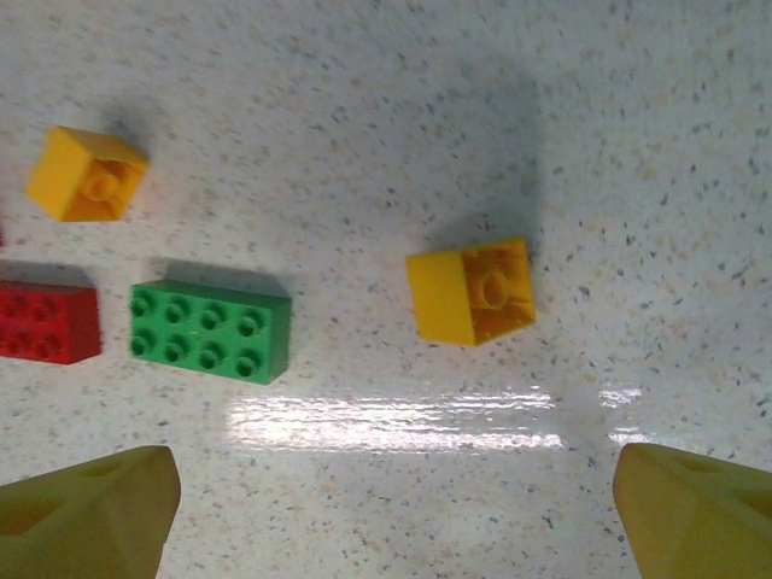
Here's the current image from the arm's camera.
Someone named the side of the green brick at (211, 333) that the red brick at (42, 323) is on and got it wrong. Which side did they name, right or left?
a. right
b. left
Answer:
a.
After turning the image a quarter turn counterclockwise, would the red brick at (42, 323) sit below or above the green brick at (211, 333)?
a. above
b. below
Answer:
b.
